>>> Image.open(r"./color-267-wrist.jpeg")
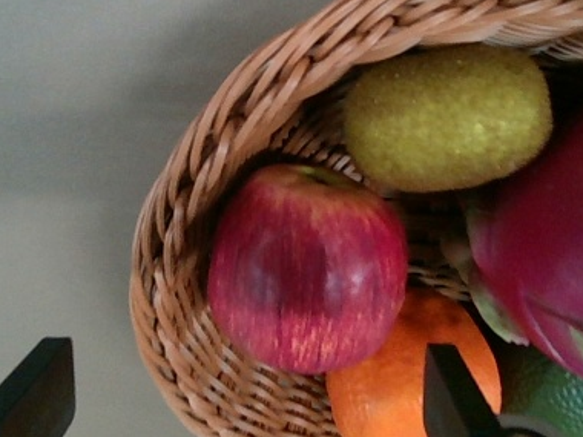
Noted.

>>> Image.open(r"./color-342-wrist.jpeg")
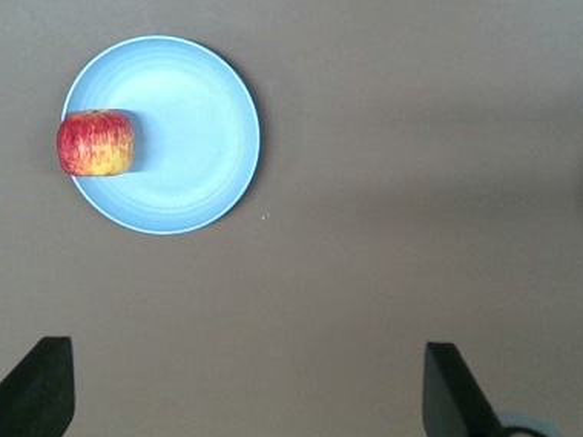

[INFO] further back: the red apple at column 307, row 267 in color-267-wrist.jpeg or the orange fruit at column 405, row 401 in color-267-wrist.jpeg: The orange fruit
